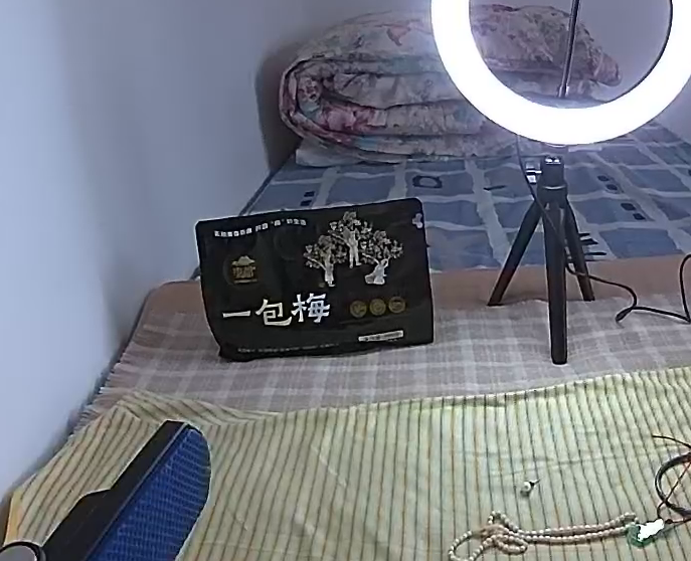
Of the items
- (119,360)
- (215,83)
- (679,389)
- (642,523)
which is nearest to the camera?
(642,523)

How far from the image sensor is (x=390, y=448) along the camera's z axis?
501 millimetres

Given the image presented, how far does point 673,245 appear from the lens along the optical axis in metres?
0.822

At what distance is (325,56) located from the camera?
48.81 inches

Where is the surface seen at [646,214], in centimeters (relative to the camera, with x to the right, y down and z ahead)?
(49.9, -11.0, 94.5)

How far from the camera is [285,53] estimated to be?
1513 millimetres

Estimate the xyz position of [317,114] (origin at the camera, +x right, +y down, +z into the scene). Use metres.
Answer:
(-0.066, -0.354, 1.297)

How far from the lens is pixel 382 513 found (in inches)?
17.24

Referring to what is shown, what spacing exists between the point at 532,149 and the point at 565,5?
0.598 m

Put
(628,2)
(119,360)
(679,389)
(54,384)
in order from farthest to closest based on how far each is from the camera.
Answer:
(628,2) > (119,360) > (54,384) > (679,389)

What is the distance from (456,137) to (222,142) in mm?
521

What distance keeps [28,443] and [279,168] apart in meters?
1.078

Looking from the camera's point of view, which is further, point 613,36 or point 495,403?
point 613,36

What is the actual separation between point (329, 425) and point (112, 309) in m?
0.312

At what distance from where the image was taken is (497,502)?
43.3 centimetres

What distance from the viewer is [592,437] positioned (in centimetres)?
47.4

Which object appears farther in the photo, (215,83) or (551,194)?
(215,83)

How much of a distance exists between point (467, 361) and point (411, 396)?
0.257 ft

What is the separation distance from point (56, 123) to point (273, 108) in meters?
0.909

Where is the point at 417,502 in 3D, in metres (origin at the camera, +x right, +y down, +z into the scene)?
(0.050, 0.167, 0.444)

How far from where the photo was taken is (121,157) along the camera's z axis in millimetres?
713

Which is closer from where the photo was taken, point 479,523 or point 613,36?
point 479,523

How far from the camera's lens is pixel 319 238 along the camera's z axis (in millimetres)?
626
